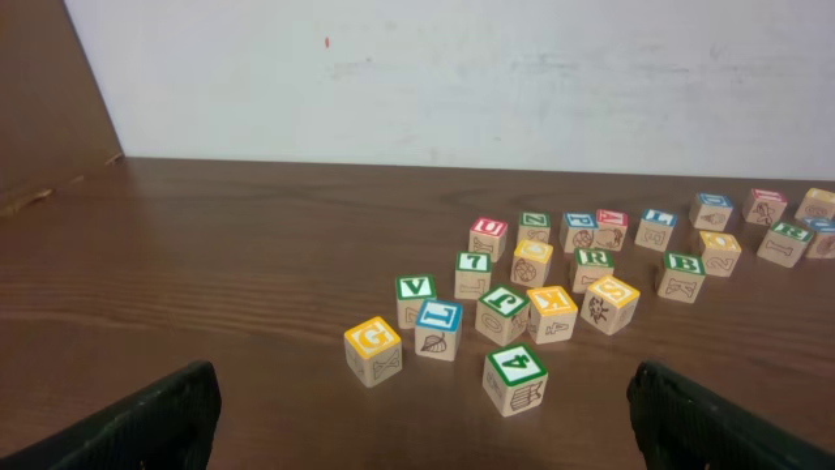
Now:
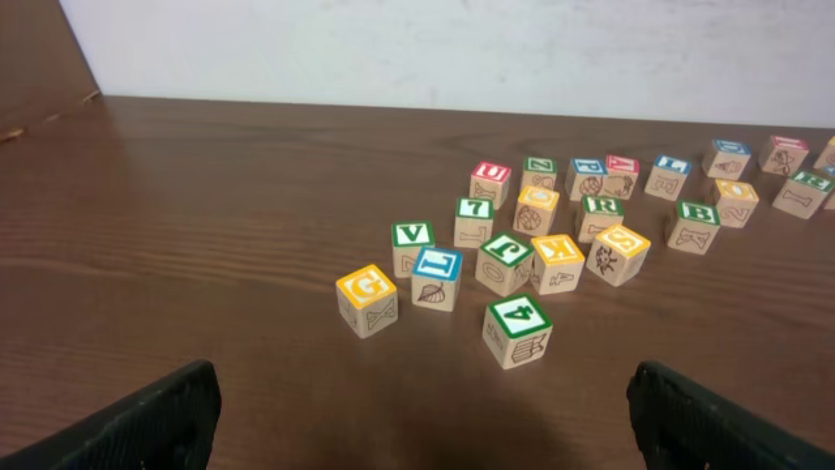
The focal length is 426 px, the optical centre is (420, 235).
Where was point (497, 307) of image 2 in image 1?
[495, 356]
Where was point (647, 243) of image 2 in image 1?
[637, 293]
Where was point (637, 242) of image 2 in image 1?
[627, 292]
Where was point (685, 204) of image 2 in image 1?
[672, 255]
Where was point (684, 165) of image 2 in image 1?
[670, 217]
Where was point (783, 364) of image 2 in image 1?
[772, 410]
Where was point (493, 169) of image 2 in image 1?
[491, 224]
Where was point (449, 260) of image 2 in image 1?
[450, 312]
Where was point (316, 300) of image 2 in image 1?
[324, 351]
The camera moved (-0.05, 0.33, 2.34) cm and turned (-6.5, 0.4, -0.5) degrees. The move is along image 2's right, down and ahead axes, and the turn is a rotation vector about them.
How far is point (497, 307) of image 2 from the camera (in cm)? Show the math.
Same point in image 1: (495, 356)
Lens distortion: small
With the camera's turn undone = (495, 356) rotated by (6.5, -0.4, 0.5) degrees = (489, 306)
Shift in x = 489 - 497 = -8 px, too small to triangulate
Depth by eye ≈ 26.1 cm
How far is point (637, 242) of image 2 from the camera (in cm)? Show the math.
Same point in image 1: (627, 292)
Lens distortion: small
With the camera's turn undone = (627, 292) rotated by (6.5, -0.4, 0.5) degrees = (621, 245)
Shift in x = 621 - 637 = -16 px
Pixels from centre = 621 - 420 = 201 px
Depth = (focal length × move right - pixels from centre × move ahead) / shift = (426 × (-0.05) - 201 × 2.34) / (-16) = (-21.3 - 470.34) / (-16) = -491.64 / (-16) = 30.7 cm
